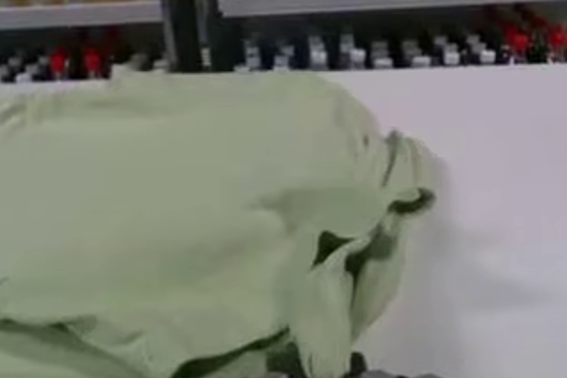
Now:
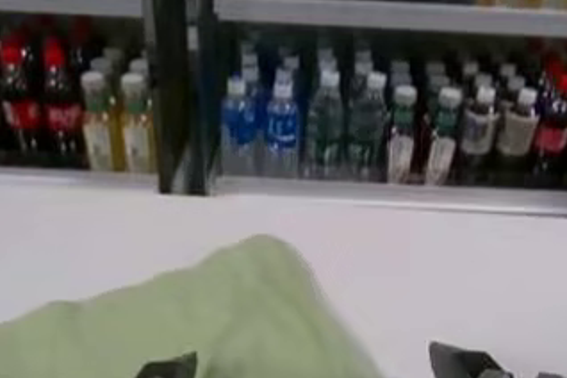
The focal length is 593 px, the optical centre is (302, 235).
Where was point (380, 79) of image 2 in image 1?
[361, 53]
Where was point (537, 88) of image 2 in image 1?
[497, 50]
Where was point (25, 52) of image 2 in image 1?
[68, 62]
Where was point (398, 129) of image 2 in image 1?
hidden
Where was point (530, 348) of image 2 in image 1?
[397, 118]
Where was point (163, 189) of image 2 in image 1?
hidden
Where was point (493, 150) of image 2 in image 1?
hidden
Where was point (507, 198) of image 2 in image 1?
hidden
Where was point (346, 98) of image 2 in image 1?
hidden
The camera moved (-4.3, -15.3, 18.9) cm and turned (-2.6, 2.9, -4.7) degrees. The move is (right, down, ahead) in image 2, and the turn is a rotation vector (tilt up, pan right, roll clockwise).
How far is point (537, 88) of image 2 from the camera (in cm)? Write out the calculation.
Same point in image 1: (497, 50)
Lens distortion: small
With the camera's turn undone = (497, 50) rotated by (2.6, -2.9, 4.7) degrees = (482, 39)
Disparity in x = 482 - 537 = -55 px
Pixels from centre = 482 - 302 = 180 px
Depth = (focal length · move right - pixels from centre · move ahead) / disparity = (593 · (-4.3) - 180 · 18.9) / (-55) = (-2549.9 - 3402) / (-55) = -5951.9 / (-55) = 108.2 cm
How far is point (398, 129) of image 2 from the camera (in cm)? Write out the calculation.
Same point in image 1: hidden, so can't triangulate
Depth by eye ≈ 107.1 cm
